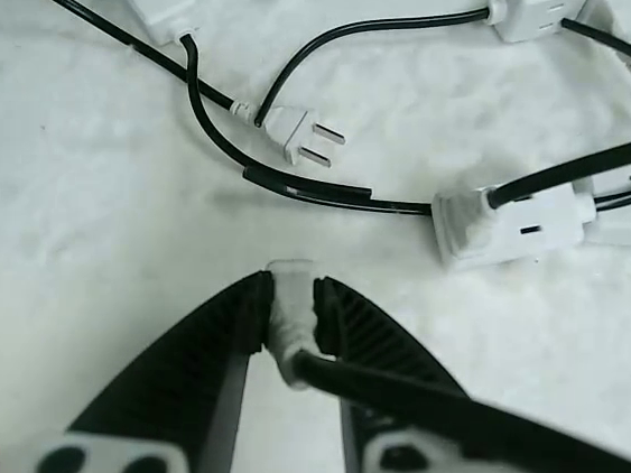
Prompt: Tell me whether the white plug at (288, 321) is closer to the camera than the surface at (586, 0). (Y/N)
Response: Y

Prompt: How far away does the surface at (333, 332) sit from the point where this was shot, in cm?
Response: The surface at (333, 332) sits about 11.7 centimetres away.

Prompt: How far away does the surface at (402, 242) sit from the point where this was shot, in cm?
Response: The camera is 20.8 centimetres from the surface at (402, 242).

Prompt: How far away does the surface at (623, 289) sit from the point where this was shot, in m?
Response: 0.198 metres from the camera.

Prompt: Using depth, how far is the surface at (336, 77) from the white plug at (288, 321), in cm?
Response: Looks like 15.4 centimetres.

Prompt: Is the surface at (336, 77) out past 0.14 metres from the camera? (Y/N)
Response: Y

